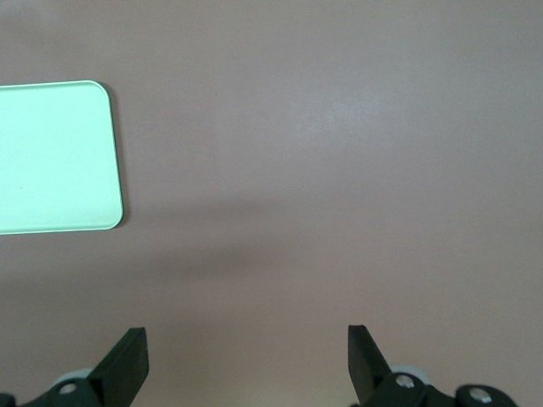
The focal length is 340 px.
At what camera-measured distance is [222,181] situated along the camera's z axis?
61.8cm

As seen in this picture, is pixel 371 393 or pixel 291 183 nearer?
pixel 371 393

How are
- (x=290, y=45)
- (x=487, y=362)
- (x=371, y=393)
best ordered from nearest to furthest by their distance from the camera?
(x=371, y=393) → (x=290, y=45) → (x=487, y=362)

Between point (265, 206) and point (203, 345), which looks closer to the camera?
point (265, 206)

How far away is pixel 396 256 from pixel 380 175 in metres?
0.15

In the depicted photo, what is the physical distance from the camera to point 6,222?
0.63 meters

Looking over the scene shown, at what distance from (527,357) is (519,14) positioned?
2.021ft

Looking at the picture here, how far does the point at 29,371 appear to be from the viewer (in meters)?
0.68

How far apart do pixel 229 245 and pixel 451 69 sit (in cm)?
49.5

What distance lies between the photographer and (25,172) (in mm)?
621

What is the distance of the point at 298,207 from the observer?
0.62 m

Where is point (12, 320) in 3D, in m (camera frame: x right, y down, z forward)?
(-0.515, 0.232, 0.670)

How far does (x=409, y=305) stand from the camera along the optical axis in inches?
25.17

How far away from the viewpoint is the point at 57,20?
0.59 metres

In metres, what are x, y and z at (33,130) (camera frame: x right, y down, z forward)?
(-0.431, -0.133, 0.612)

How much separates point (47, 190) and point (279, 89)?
0.46m

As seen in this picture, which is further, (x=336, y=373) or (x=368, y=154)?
(x=336, y=373)

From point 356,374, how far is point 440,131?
562mm

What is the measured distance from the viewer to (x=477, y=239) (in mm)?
617

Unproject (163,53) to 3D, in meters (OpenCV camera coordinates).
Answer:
(-0.186, -0.260, 0.590)

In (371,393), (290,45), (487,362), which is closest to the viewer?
(371,393)

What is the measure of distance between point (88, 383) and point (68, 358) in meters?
0.72

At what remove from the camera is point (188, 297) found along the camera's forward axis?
0.65m
